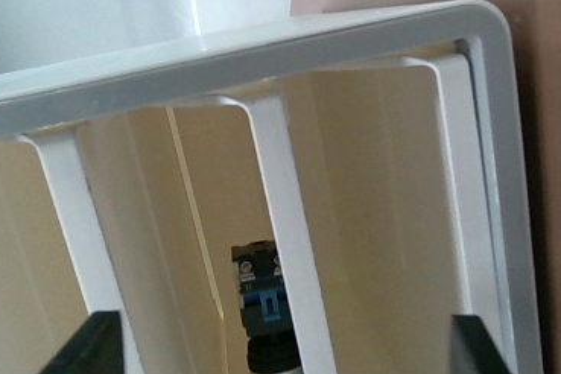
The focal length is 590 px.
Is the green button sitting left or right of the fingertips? left
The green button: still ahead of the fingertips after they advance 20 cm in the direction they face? no
